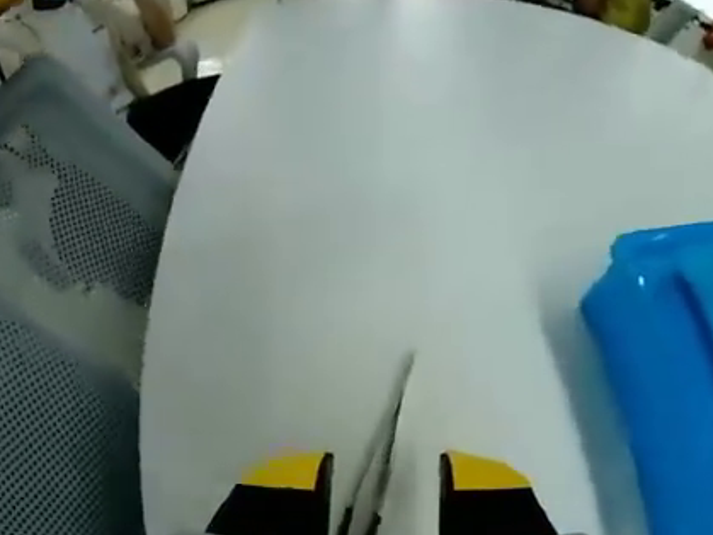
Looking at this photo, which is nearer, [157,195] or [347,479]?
[347,479]

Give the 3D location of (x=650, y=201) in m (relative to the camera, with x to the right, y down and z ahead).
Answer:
(0.232, -0.055, 0.212)

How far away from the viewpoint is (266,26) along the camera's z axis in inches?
16.14

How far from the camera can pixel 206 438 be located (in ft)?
0.474

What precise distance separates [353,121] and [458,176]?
9.4cm

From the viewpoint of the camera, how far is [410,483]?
0.432 feet

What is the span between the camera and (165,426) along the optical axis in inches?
5.80

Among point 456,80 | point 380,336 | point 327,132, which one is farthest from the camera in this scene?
point 456,80

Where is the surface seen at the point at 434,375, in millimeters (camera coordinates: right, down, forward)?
(35, 50, 157)

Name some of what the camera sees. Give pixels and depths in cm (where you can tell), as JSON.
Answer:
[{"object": "container", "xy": [695, 380]}, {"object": "tweezers", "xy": [393, 404], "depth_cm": 15.1}]

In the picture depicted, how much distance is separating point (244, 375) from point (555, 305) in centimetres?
16.4

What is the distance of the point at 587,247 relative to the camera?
0.191 m

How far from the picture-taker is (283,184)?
22.6 cm

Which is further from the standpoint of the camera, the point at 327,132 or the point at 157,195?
the point at 327,132

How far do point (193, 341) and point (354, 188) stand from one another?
0.428 feet

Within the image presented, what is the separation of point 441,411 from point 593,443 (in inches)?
3.15

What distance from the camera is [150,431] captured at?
146mm

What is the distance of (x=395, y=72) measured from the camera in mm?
304
